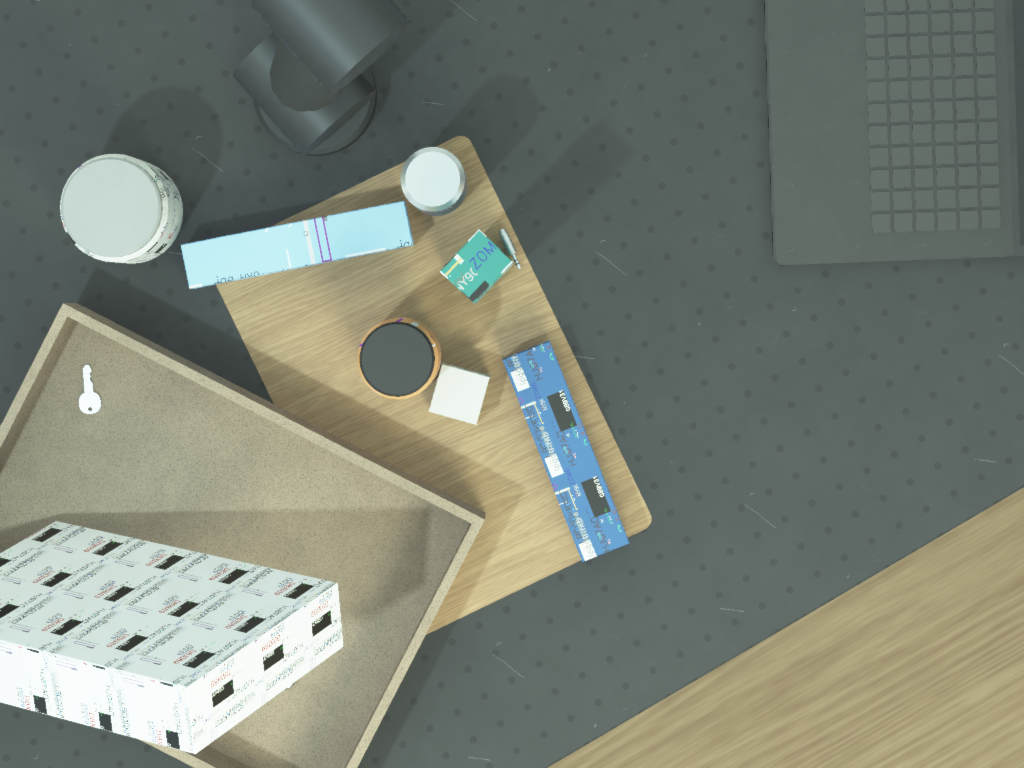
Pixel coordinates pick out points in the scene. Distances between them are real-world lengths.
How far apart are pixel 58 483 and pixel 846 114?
2.478 feet

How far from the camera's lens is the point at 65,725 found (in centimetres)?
244.6

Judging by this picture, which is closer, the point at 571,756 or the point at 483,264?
the point at 483,264

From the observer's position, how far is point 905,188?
2419mm

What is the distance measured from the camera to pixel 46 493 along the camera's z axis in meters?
2.436

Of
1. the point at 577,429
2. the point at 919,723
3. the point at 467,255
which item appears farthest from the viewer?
the point at 919,723

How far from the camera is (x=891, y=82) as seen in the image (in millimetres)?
2415

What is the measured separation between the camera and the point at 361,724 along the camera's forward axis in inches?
96.16

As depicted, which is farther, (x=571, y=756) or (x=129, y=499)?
(x=571, y=756)

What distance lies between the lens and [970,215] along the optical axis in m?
2.419

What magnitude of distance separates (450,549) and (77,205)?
0.442 metres

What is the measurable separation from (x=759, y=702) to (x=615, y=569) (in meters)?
0.683

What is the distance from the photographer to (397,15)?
2033 millimetres

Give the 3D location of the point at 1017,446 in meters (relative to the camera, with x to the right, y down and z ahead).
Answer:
(0.441, 0.054, 2.438)

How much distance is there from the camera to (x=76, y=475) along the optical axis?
7.992 feet

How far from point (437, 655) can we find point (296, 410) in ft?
0.810

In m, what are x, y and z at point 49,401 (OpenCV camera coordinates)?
(-0.402, 0.015, 2.434)
